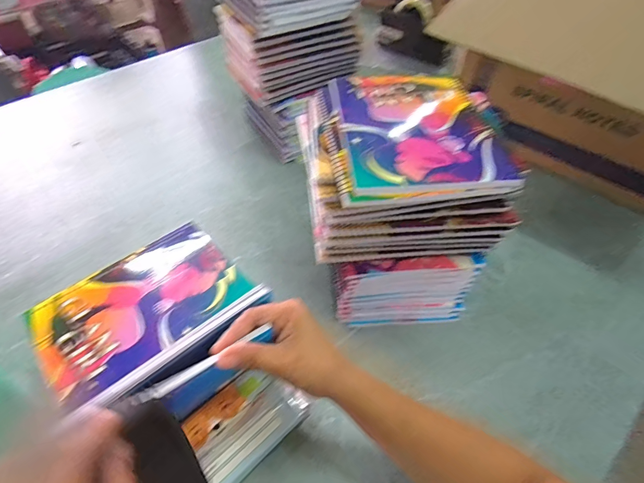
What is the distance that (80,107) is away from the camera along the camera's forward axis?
92.4 cm

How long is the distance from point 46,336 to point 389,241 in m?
0.371

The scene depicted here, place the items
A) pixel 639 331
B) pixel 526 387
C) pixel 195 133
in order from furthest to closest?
1. pixel 195 133
2. pixel 639 331
3. pixel 526 387

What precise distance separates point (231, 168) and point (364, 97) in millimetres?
376

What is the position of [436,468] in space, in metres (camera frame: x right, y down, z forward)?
(0.095, 0.190, 0.321)

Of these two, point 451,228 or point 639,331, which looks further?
point 639,331

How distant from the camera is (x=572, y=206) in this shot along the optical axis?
73.3 centimetres

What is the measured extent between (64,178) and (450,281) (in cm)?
69.7

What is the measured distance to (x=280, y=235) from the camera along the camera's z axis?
1.935 feet

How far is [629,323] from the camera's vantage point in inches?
20.31

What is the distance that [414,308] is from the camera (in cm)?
49.2

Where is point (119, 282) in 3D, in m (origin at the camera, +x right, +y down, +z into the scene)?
(-0.235, 0.048, 0.423)

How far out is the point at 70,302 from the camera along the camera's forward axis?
40.3 cm

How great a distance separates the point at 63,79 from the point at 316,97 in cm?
228.1

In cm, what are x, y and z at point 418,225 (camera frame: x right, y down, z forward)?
(9.8, -1.6, 39.3)

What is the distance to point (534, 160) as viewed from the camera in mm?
743

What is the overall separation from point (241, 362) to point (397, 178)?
0.650 feet

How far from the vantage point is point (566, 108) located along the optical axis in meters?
0.651

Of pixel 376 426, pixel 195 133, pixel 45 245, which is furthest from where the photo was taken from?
pixel 195 133

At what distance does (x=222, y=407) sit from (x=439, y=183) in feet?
0.872

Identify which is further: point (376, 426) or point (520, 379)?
point (520, 379)

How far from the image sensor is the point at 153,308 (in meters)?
0.406

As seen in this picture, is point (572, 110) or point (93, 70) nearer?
point (572, 110)
